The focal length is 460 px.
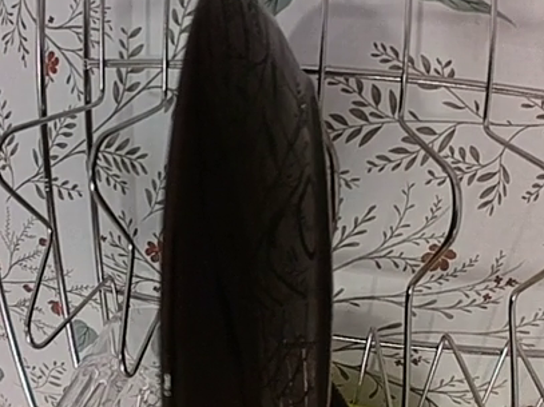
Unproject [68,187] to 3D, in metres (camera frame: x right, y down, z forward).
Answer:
(-0.110, -0.007, 0.230)

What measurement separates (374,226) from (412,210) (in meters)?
0.018

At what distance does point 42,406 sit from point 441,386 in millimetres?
297

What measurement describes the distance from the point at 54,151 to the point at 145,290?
90 mm

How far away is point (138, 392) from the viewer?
6.13 inches

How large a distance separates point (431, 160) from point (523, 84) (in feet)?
0.167

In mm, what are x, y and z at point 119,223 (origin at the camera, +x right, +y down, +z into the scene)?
(-78, 11, 226)

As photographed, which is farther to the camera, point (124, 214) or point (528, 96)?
point (124, 214)

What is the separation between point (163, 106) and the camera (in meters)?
0.201

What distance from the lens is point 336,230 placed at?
201mm

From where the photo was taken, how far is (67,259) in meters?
0.248

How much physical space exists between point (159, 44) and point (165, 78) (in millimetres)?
16

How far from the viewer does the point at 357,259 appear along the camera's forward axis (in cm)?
20.4

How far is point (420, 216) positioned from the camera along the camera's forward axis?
190 mm

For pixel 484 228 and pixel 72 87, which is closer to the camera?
pixel 484 228

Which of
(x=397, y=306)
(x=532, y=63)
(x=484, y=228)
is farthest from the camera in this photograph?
(x=397, y=306)

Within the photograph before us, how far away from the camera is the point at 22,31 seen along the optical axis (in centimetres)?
20.7

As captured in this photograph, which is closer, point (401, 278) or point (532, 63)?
point (532, 63)

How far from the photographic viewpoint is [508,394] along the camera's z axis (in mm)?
210

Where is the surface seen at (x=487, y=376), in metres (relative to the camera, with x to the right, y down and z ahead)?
(0.112, 0.092, 0.209)

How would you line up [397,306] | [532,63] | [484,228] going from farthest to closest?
[397,306] > [484,228] > [532,63]

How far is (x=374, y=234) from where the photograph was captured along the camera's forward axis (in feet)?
0.650

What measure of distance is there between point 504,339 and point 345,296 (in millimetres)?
85
